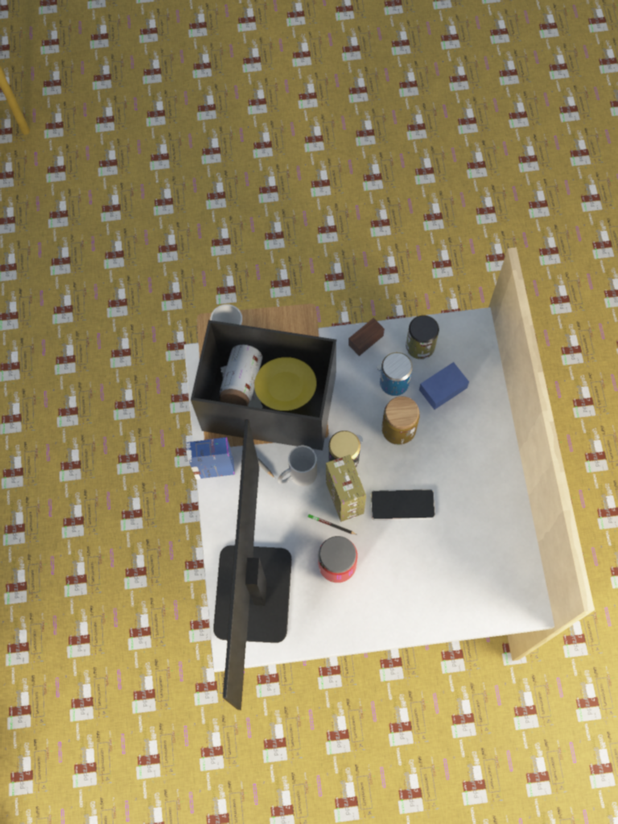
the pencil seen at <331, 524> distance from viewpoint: 246 cm
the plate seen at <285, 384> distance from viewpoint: 245 cm
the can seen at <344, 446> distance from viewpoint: 242 cm
